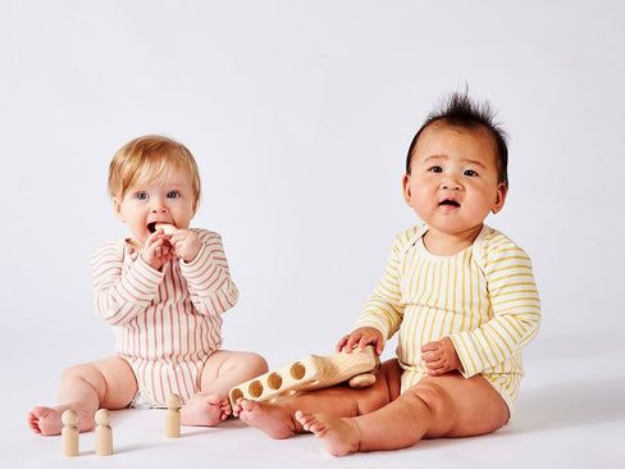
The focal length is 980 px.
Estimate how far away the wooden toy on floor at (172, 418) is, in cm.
225.4
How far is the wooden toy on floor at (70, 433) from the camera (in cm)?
209.0
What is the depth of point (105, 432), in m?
2.092
